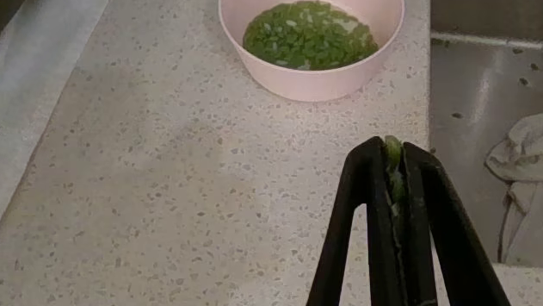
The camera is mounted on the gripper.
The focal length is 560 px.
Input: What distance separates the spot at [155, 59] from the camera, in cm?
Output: 39.7 centimeters
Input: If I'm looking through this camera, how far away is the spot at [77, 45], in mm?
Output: 407 millimeters
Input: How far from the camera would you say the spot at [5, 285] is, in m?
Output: 0.316 meters
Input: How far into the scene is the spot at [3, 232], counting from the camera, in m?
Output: 0.335 meters
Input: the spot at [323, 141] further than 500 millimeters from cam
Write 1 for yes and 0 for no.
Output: 0
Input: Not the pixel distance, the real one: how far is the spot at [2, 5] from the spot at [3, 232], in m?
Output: 0.132 meters
